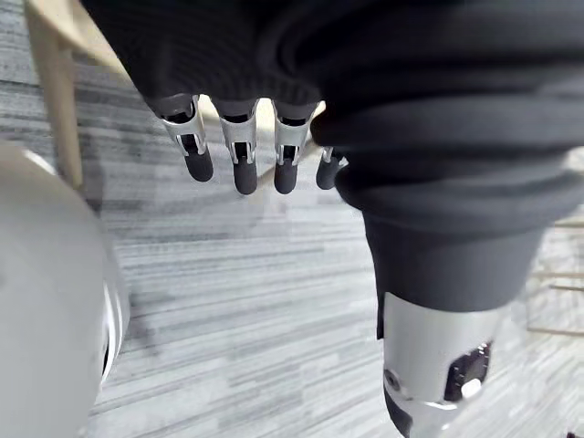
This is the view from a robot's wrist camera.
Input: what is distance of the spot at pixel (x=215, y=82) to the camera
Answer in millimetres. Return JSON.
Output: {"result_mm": 95}
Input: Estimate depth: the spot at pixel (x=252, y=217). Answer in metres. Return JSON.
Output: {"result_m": 0.620}
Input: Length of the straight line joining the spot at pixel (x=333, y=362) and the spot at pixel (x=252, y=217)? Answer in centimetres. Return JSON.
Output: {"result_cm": 42.0}
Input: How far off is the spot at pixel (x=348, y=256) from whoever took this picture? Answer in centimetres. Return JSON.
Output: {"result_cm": 75.5}
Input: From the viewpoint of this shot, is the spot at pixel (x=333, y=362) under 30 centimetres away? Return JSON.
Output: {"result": false}
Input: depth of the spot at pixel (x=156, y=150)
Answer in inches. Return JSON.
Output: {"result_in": 20.8}
